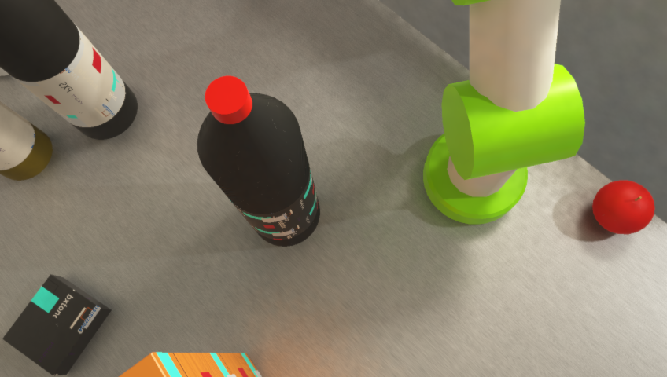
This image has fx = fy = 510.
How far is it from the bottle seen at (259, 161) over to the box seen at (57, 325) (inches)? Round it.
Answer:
15
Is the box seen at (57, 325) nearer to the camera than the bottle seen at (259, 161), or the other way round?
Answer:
bottle
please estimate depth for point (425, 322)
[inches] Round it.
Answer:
24
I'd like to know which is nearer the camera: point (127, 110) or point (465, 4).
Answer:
point (465, 4)
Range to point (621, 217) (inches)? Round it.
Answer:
23
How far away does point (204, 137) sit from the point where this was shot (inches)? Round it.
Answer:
16
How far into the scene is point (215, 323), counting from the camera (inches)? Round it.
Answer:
24
